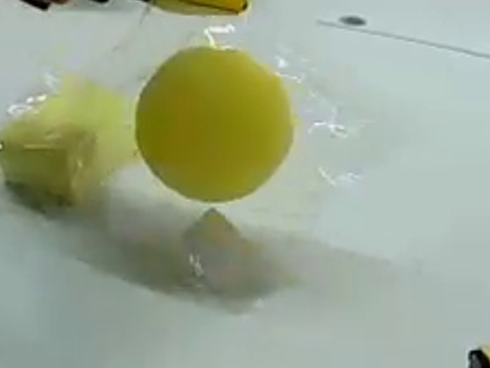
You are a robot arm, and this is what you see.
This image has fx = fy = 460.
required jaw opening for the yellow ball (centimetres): 7.9
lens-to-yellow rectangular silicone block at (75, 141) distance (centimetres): 29.3
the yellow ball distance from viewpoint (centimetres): 22.4
